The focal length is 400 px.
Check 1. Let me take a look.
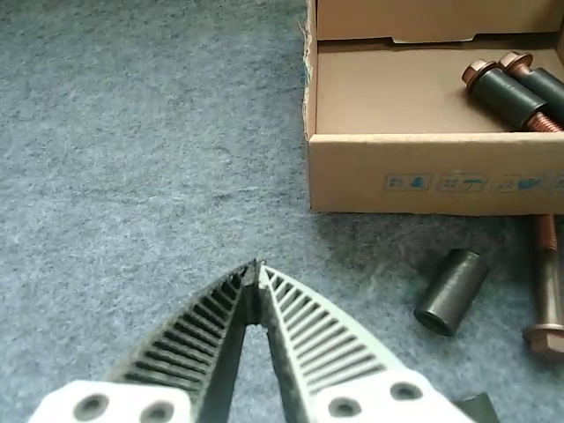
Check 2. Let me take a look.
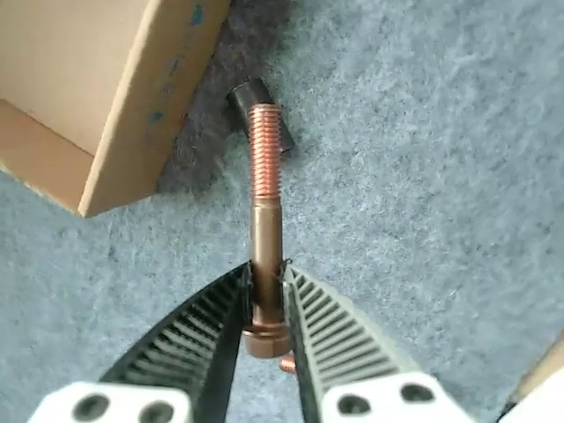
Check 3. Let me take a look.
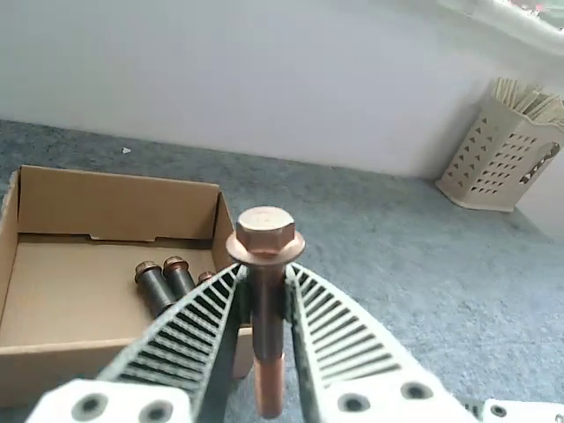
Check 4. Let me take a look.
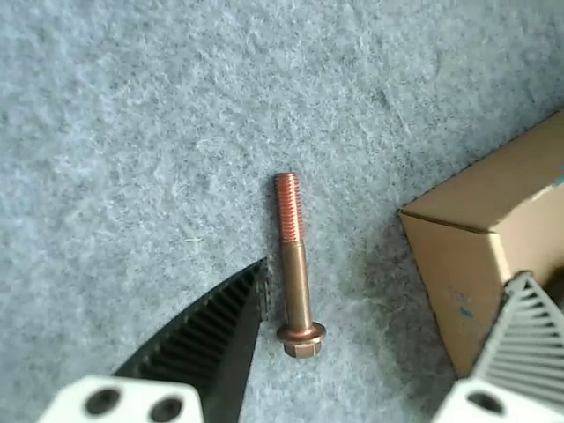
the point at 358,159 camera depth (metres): 0.173
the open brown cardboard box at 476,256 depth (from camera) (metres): 0.151
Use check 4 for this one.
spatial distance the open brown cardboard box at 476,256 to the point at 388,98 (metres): 0.076
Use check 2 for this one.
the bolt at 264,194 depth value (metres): 0.118
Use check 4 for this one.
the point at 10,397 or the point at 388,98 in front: point at 10,397
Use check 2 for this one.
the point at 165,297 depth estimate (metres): 0.228
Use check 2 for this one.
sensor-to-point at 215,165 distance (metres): 0.199
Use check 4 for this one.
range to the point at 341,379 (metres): 0.185
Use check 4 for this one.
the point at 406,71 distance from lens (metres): 0.177
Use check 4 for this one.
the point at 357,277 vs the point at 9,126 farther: point at 357,277
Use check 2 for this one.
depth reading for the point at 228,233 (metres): 0.206
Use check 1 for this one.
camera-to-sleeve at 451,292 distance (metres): 0.163
